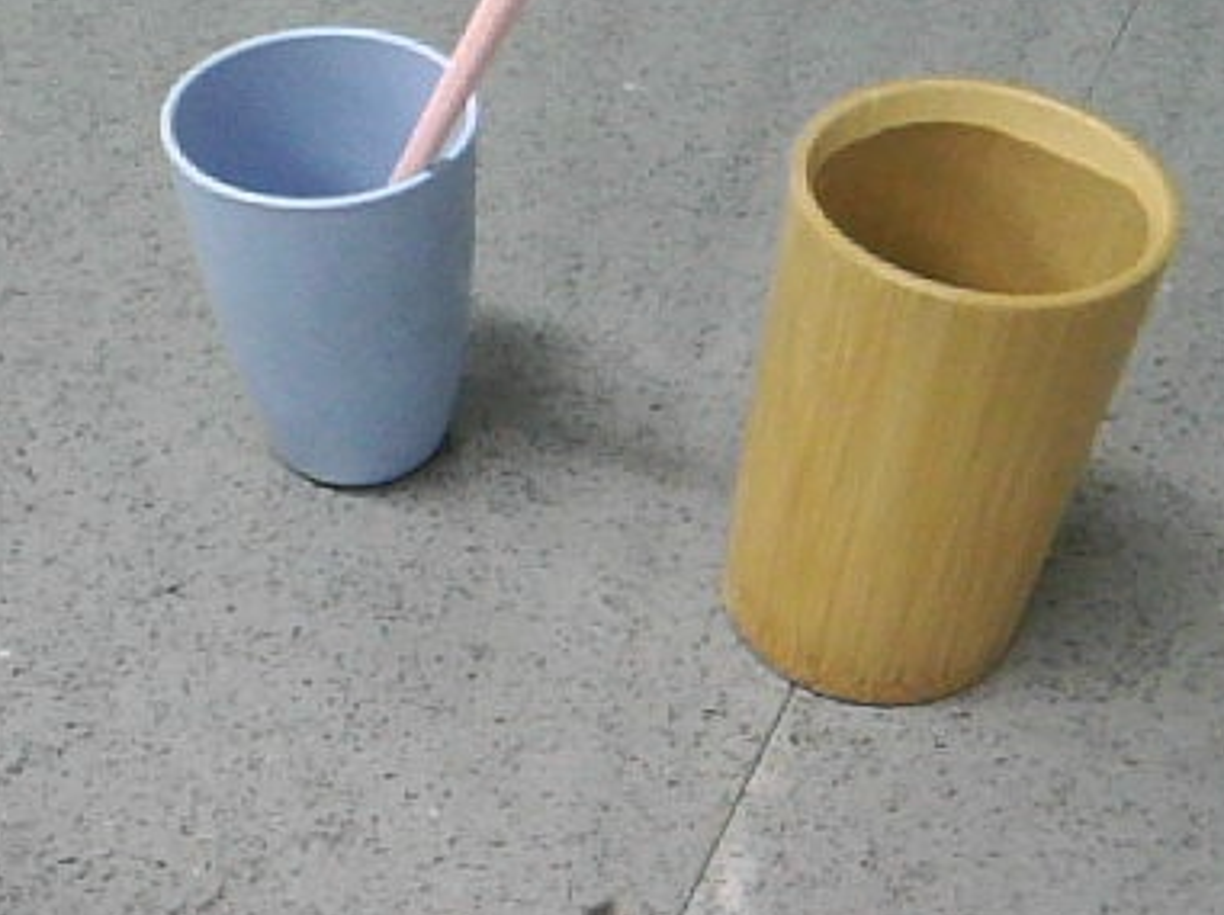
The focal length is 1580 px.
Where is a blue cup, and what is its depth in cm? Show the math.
Pixel: (335, 268)
Opposite edges: (318, 30), (318, 479)
Apparent span = 479 − 30 = 449 px
True span ≈ 11.9 cm
Distance = focal length × true span / apparent span = 1580 × 11.9 / 449 = 41.9 cm
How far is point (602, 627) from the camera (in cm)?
42.9
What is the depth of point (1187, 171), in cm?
56.5
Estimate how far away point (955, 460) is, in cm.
34.3
